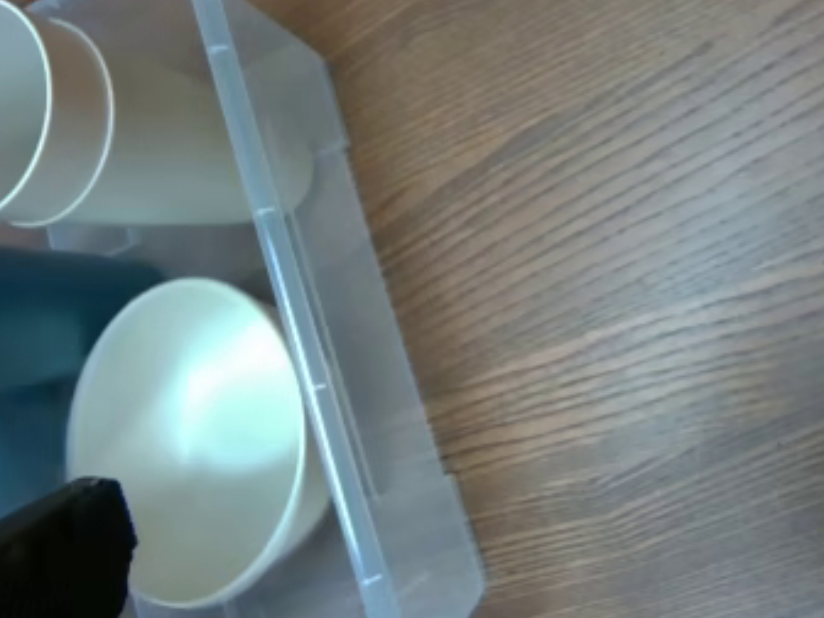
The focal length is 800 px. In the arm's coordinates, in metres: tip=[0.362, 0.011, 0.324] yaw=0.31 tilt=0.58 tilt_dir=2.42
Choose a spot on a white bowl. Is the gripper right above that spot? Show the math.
White bowl: at (190, 413)
Spot straight below the gripper: (704, 341)
Offset right in the picture ≈ -0.297 m
Offset up in the picture ≈ -0.050 m
Picture right, in the arm's axes = (cos(yaw), sin(yaw)) = (cos(0.31), sin(0.31)) = (0.952, 0.305)
Picture up, in the arm's axes = (-sin(yaw), cos(yaw)) = (-0.305, 0.952)
Move = offset right × picture right + offset up × picture up = -0.297 × (0.952, 0.305) + (-0.050) × (-0.305, 0.952) = (-0.267, -0.138) m
New position = tip + move = (0.362, 0.011) + (-0.267, -0.138) = (0.095, -0.127) m
Length of the move = √((-0.267)² + (-0.138)²) = 0.301 m
Lined up (within 0.02 m)? 0.301 ≥ 0.02, so no
